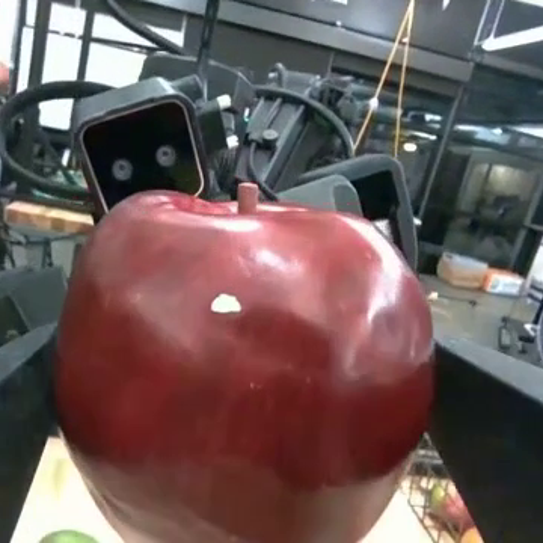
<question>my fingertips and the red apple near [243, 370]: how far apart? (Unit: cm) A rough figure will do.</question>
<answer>3 centimeters</answer>
